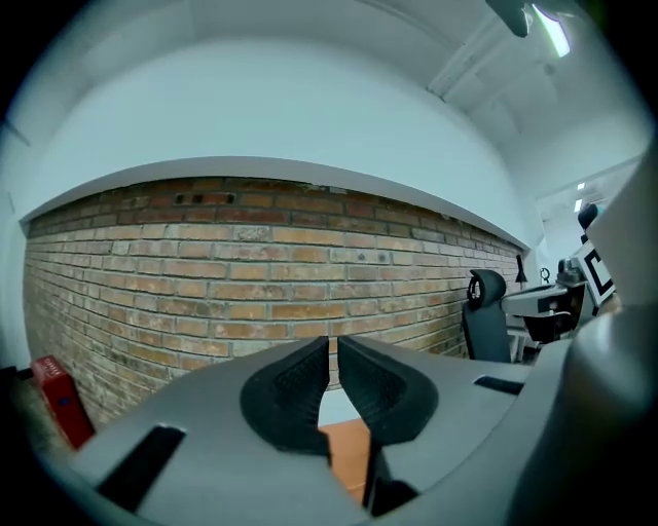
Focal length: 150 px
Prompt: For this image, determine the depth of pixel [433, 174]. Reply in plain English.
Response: The depth is 47.8 centimeters.

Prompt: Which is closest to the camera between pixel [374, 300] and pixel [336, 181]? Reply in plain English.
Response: The closer one is pixel [336, 181].

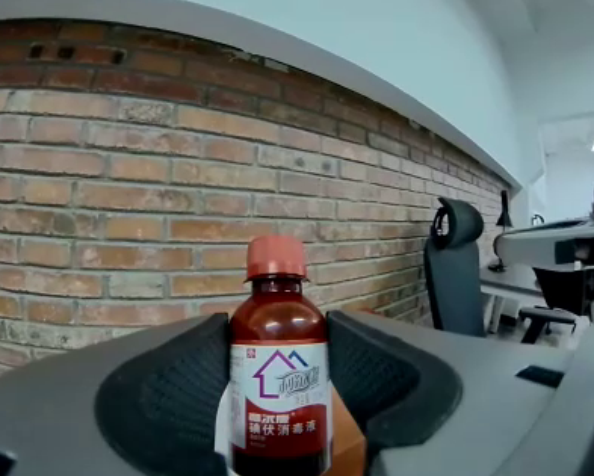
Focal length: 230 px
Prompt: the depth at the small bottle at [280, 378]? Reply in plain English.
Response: 8.4 centimeters from the camera.

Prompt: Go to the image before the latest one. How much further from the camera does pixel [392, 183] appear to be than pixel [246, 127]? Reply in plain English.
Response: I'd say 13.2 centimeters.

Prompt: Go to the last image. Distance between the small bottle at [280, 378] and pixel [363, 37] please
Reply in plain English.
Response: ~63.1 centimeters

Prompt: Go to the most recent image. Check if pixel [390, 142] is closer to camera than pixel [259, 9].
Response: no

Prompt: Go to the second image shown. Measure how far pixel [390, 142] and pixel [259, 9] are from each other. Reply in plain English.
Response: Approximately 57.1 centimeters.

